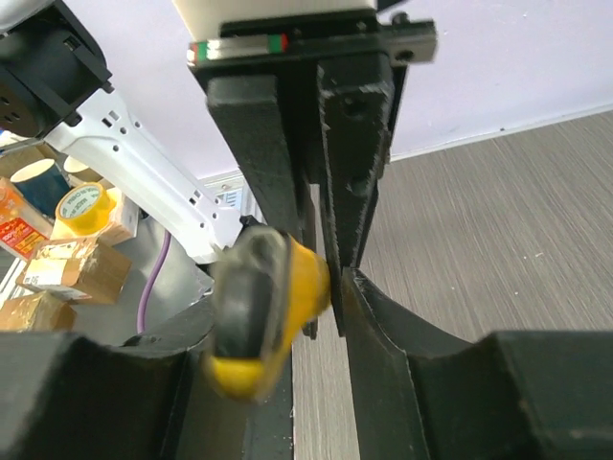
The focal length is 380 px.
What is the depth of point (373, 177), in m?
0.137
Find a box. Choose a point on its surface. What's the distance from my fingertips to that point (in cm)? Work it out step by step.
Where the fingertips would meet: at (301, 274), depth ≈ 14.9 cm
Box: at (81, 270), depth ≈ 55.2 cm
Ahead = object depth - fingertip depth = 55.2 - 14.9 = 40.3 cm
Right of the fingertips ≈ -33.3 cm
Down from the fingertips ≈ 4.3 cm
Straight-line distance = sqrt(ahead^2 + right^2 + down^2) = sqrt(40.3^2 + (-33.3)^2 + 4.3^2) = 52.5 cm
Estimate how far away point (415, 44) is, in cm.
11.4
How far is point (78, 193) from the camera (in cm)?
69.5
